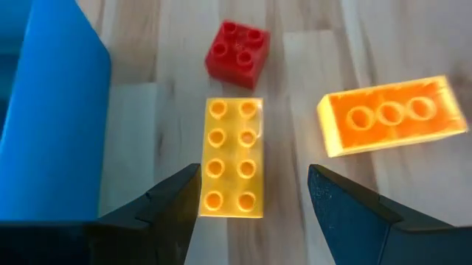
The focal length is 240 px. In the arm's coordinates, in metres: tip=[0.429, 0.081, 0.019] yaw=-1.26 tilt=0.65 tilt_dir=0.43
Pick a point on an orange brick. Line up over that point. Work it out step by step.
Orange brick: at (390, 126)
Where the gripper would land: (259, 179)
Offset right in the image ~ 0.068 m
Offset up in the image ~ 0.025 m
Image right, in the arm's axes = (cos(yaw), sin(yaw)) = (cos(-1.26), sin(-1.26)) = (0.306, -0.952)
Image up, in the arm's axes = (-sin(yaw), cos(yaw)) = (0.952, 0.306)
Move = offset right * image right + offset up * image up = 0.068 * (0.306, -0.952) + 0.025 * (0.952, 0.306) = (0.045, -0.057) m
Target = tip + move = (0.429, 0.081) + (0.045, -0.057) = (0.474, 0.024) m
Distance to move = sqrt(0.045**2 + (-0.057)**2) = 0.073 m
Lined up before the move (within 0.02 m)? 0.073 >= 0.02, so no
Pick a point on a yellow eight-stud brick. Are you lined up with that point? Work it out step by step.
Yellow eight-stud brick: at (232, 159)
Where the gripper would land: (259, 179)
Offset right in the image ~ -0.014 m
Offset up in the image ~ 0.010 m
Image right, in the arm's axes = (cos(yaw), sin(yaw)) = (cos(-1.26), sin(-1.26)) = (0.306, -0.952)
Image up, in the arm's axes = (-sin(yaw), cos(yaw)) = (0.952, 0.306)
Move = offset right * image right + offset up * image up = -0.014 * (0.306, -0.952) + 0.010 * (0.952, 0.306) = (0.005, 0.016) m
Target = tip + move = (0.429, 0.081) + (0.005, 0.016) = (0.434, 0.097) m
Distance to move = sqrt(0.005**2 + 0.016**2) = 0.017 m
Lined up (within 0.02 m)? 0.017 < 0.02, so yes
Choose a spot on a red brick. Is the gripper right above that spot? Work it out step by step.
Red brick: at (237, 50)
Where the gripper would land: (259, 179)
Offset right in the image ~ -0.011 m
Offset up in the image ~ 0.075 m
Image right, in the arm's axes = (cos(yaw), sin(yaw)) = (cos(-1.26), sin(-1.26)) = (0.306, -0.952)
Image up, in the arm's axes = (-sin(yaw), cos(yaw)) = (0.952, 0.306)
Move = offset right * image right + offset up * image up = -0.011 * (0.306, -0.952) + 0.075 * (0.952, 0.306) = (0.068, 0.033) m
Target = tip + move = (0.429, 0.081) + (0.068, 0.033) = (0.497, 0.114) m
Distance to move = sqrt(0.068**2 + 0.033**2) = 0.076 m
Lined up (within 0.02 m)? 0.076 >= 0.02, so no
